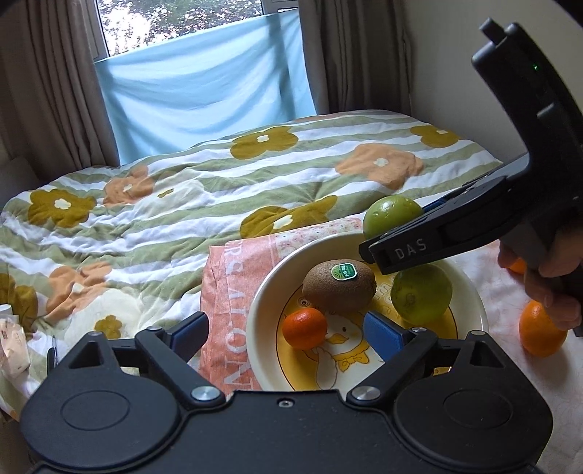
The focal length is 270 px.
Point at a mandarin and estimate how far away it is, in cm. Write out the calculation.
Location: (304, 328)
Edge pixels: (284, 339), (326, 319)
Span in pixels = √((326 − 284)² + (339 − 319)²) = 47 px
Real span ≈ 3.6 cm
Distance from the camera = focal length × real span ÷ span in pixels = 270 × 3.6 ÷ 47 = 20.7 cm
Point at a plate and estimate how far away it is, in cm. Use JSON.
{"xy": [340, 245], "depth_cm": 26.7}
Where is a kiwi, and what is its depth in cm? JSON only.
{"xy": [339, 286], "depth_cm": 21.8}
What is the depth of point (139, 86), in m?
1.056
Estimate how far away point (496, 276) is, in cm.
23.3
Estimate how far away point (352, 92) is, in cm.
124.9
